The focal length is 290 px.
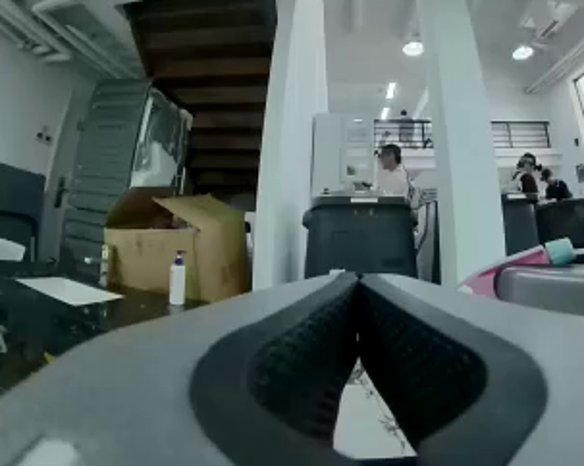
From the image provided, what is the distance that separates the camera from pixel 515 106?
18.939 feet

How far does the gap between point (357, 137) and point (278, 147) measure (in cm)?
130.2

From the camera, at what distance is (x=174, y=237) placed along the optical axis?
4.003 ft

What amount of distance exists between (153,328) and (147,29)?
278.9 centimetres

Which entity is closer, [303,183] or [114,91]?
[114,91]

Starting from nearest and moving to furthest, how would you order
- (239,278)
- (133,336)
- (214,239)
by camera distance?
1. (133,336)
2. (214,239)
3. (239,278)

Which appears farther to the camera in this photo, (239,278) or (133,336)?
(239,278)

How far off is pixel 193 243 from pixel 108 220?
498mm

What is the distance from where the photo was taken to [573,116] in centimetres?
478.8

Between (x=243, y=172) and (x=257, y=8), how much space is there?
68.98 inches

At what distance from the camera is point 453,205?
40.14 inches

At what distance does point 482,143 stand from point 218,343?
1.259 m

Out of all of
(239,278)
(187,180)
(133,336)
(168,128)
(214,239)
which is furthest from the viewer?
(187,180)

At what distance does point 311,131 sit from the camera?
238.9cm

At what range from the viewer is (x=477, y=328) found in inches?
2.64

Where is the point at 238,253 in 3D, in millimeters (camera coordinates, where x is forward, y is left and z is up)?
(1562, 275, -107)

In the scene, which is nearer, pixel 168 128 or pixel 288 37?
pixel 288 37

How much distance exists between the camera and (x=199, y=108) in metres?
2.617

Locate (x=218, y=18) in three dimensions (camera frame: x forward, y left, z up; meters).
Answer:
(1.803, 0.631, 1.556)

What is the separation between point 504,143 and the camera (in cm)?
597.0

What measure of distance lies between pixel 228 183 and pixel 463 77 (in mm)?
2776

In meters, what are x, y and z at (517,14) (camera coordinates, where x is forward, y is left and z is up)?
(3.479, -4.391, 4.041)

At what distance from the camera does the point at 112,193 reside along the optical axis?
1.620m
